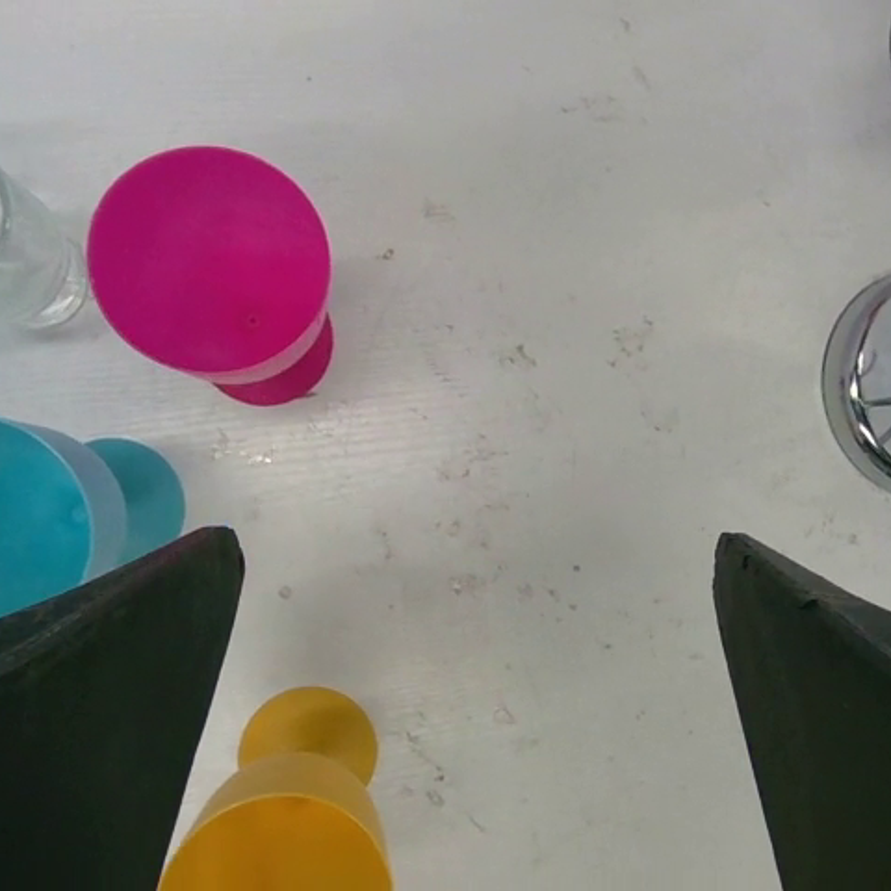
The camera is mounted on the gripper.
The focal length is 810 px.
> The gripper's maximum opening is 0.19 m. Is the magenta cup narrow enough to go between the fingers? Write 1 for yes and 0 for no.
1
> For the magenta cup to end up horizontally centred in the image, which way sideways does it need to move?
Right
